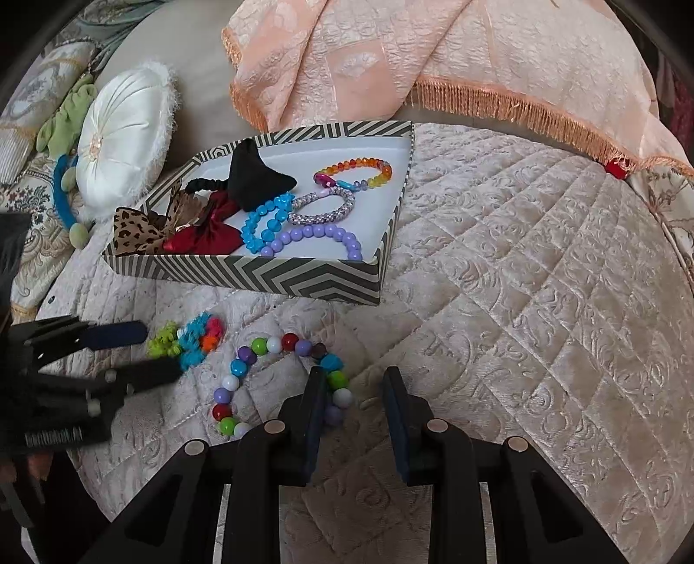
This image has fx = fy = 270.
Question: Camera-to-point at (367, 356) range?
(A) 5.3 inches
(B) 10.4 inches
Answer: A

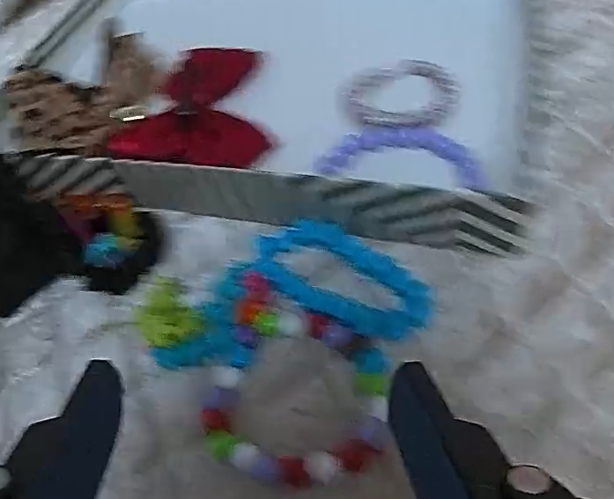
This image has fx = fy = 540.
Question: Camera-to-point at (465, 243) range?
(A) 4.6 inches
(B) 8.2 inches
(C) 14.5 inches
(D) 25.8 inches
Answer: B

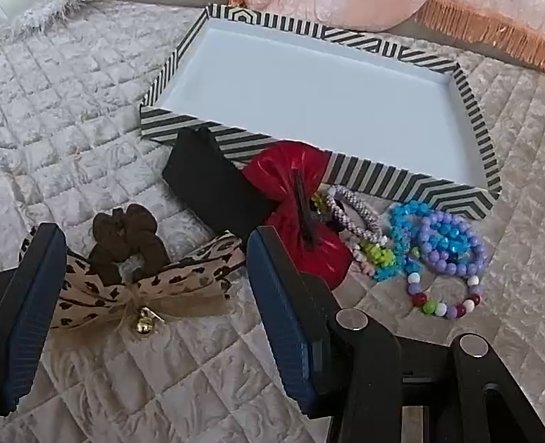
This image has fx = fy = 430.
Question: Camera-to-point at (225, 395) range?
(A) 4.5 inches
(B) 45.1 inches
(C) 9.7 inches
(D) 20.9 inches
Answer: C

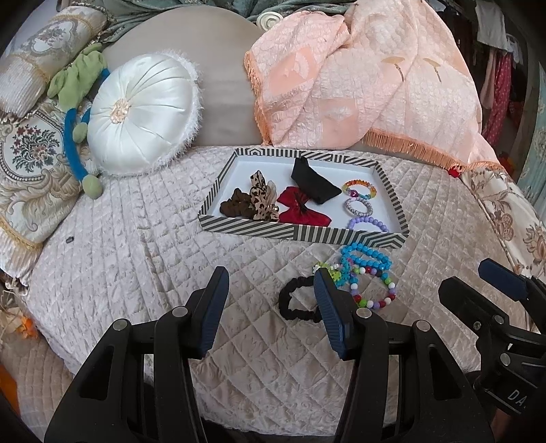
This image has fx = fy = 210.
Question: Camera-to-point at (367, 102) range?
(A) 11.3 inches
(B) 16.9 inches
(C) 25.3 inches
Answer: B

